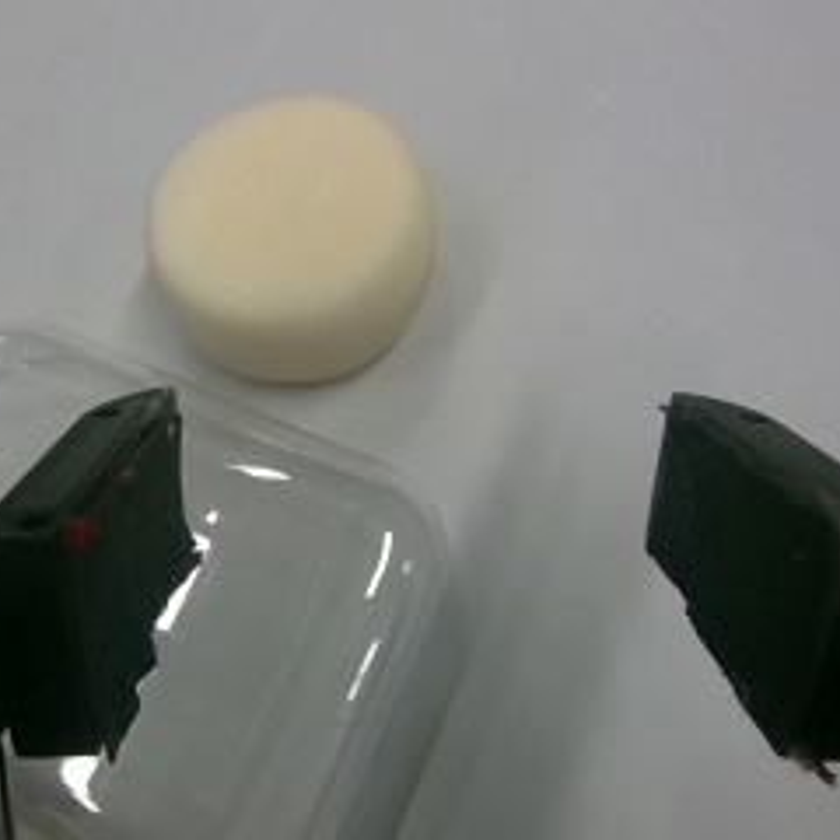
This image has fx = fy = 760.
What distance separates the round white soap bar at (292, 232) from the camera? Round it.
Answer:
approx. 16 cm
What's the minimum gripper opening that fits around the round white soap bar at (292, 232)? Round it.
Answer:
approx. 6 cm
